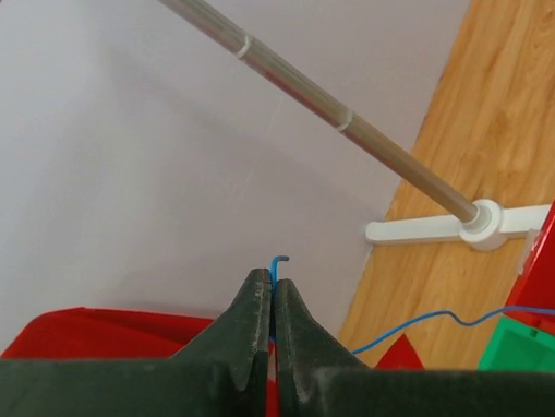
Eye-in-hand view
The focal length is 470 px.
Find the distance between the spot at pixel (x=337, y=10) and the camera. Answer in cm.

Roughly 64.2 cm

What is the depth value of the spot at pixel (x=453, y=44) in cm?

Roughly 75.2 cm

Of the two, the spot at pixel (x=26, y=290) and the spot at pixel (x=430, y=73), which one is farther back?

The spot at pixel (x=430, y=73)

